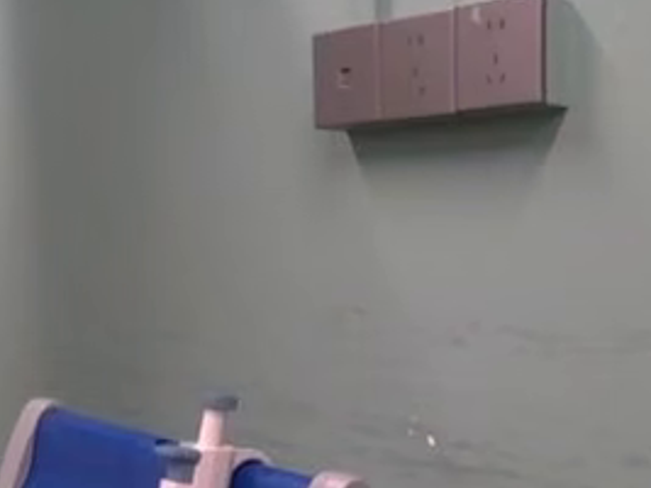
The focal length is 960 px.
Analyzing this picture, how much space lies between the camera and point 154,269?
3.888 ft

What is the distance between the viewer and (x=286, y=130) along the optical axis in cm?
101.0

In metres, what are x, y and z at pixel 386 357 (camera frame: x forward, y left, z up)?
(0.907, -0.058, -0.107)

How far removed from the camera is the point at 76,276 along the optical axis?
51.84 inches

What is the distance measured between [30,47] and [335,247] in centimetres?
63.2

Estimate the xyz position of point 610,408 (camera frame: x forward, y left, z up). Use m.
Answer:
(0.727, -0.224, -0.128)

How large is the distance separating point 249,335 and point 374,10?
36.2 cm

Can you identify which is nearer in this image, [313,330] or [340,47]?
[340,47]

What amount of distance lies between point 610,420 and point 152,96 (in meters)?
0.685

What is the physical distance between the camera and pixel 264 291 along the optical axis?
3.403 feet

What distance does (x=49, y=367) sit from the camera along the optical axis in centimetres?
137.9

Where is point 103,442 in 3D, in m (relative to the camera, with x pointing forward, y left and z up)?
(0.567, 0.125, -0.115)

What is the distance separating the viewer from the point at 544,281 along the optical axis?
77.5 cm

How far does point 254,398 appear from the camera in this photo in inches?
41.46

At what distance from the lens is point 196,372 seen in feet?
3.701

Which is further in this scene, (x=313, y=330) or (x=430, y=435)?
(x=313, y=330)

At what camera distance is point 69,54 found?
131.3 centimetres

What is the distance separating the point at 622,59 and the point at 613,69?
0.035 ft

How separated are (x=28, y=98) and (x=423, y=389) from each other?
0.774 m

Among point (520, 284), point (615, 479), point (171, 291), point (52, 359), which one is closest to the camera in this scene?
point (615, 479)

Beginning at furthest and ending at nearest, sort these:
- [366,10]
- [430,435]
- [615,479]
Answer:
[366,10]
[430,435]
[615,479]

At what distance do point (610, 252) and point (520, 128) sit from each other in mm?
134

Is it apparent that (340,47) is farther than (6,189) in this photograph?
No
